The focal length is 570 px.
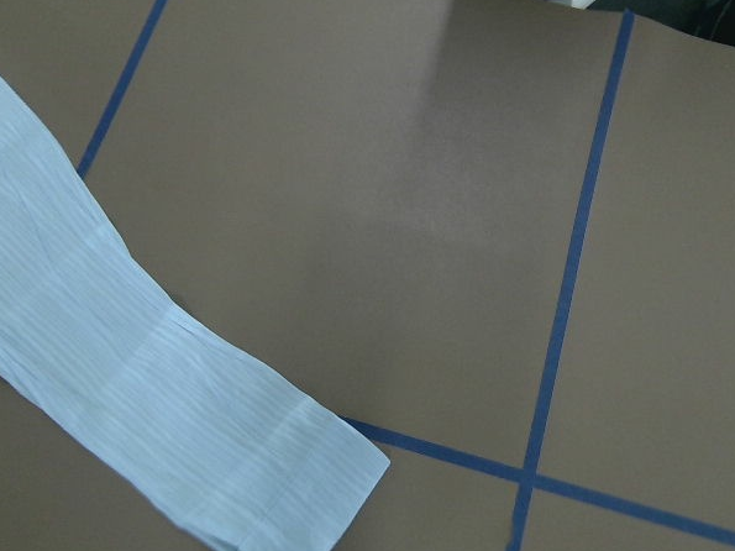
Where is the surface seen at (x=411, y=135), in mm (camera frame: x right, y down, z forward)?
(37, -117, 475)

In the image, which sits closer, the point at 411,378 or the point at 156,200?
the point at 411,378

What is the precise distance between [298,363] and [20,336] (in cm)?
21.1

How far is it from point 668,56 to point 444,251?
26.8 cm

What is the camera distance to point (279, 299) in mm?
440

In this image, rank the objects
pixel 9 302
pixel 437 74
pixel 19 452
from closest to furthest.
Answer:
pixel 19 452 < pixel 9 302 < pixel 437 74

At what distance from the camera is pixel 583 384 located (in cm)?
42.3

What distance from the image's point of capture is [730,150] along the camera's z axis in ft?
1.55

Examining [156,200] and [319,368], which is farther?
[156,200]

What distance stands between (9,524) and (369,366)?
10.84 inches

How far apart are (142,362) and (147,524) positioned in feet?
0.37

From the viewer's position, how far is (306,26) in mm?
502

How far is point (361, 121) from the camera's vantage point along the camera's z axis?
1.570 ft

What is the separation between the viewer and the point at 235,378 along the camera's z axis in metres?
0.42

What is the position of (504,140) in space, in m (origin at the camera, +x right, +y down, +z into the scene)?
(0.114, -0.112, 0.475)

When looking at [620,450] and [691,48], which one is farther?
[691,48]

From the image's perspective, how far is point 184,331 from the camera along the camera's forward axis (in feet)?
1.42

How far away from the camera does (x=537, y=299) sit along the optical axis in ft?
1.44

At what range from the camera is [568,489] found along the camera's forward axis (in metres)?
0.40

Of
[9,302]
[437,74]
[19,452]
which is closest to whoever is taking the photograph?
[19,452]

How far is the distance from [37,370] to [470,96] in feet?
1.32

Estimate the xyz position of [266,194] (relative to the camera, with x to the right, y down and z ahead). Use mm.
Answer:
(-82, -65, 462)

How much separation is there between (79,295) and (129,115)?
157mm
